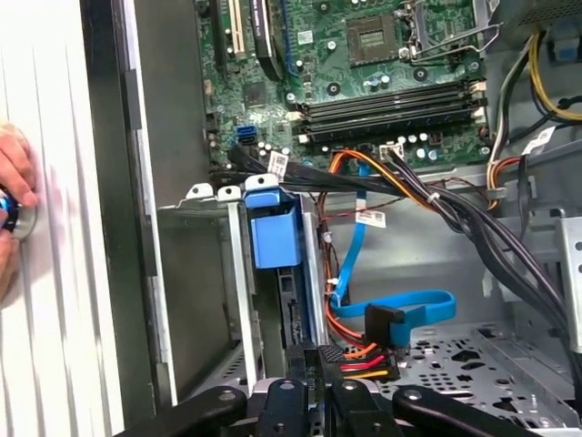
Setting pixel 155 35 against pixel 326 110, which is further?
pixel 326 110

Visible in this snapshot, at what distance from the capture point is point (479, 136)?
0.30 meters

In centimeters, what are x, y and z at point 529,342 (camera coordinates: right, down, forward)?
(18.6, 9.3, 27.5)

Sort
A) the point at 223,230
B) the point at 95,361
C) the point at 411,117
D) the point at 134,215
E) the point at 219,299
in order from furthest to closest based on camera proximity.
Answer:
the point at 95,361
the point at 223,230
the point at 219,299
the point at 411,117
the point at 134,215

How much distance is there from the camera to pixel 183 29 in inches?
11.80

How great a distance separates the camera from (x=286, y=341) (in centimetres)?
18.9

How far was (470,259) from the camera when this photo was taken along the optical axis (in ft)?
1.05

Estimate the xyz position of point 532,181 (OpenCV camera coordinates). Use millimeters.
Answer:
(164, -28, 241)

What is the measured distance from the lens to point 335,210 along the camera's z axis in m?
0.33

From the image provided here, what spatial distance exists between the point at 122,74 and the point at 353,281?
24.7cm

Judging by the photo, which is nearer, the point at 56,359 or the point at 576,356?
the point at 576,356

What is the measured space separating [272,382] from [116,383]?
110 millimetres

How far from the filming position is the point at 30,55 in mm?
394

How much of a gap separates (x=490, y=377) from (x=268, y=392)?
0.633ft

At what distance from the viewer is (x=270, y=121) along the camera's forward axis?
1.080 ft

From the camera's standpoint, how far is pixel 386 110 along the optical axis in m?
0.30

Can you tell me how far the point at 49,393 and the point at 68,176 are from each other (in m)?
0.24
